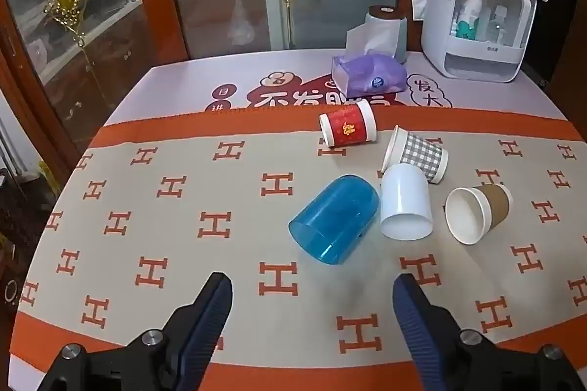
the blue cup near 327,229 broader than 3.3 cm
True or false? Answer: True.
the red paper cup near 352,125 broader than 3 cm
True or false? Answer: True.
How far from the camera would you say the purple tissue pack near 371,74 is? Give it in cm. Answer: Around 56.9 cm.
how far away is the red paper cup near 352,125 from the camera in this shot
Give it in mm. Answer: Around 459 mm.
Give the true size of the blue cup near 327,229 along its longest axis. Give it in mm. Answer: Around 116 mm.
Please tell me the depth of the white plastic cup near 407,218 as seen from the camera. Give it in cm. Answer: Around 35.5 cm.
